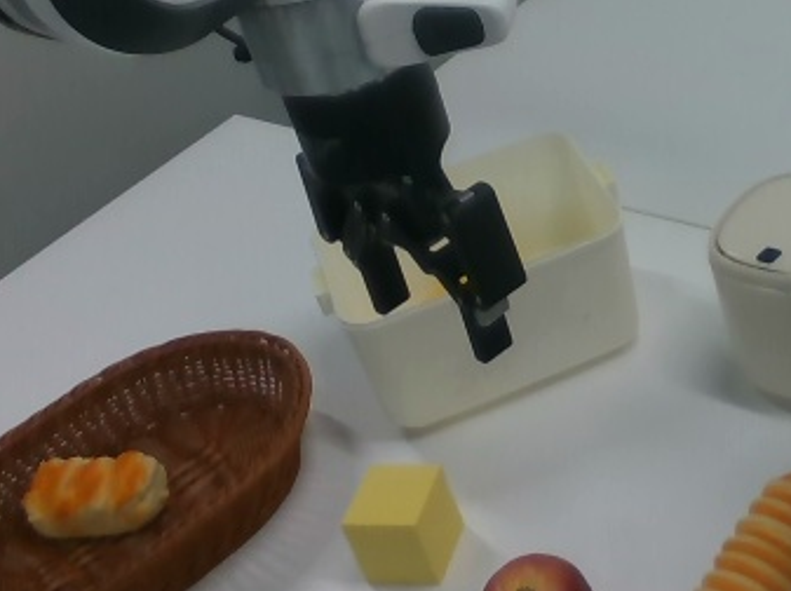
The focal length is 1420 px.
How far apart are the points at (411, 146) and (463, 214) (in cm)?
4.3
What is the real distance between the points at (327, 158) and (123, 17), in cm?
14.8
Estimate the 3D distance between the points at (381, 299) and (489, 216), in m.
0.138
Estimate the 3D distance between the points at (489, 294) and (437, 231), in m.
0.049
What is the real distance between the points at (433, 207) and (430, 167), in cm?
2.0
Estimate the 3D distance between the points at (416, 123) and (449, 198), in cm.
4.0
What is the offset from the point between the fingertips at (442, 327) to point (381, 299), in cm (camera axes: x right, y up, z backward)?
-3.7, 1.4, -2.1
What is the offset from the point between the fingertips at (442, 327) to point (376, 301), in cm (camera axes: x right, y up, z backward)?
-3.9, 1.3, -2.0
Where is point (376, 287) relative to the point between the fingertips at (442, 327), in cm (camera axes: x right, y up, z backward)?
-3.9, 2.1, -1.7
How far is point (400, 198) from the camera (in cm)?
71.7
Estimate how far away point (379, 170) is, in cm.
69.4
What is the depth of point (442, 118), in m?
0.715
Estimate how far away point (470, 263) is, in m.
0.696
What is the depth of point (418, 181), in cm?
70.4
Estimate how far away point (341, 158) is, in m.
0.691
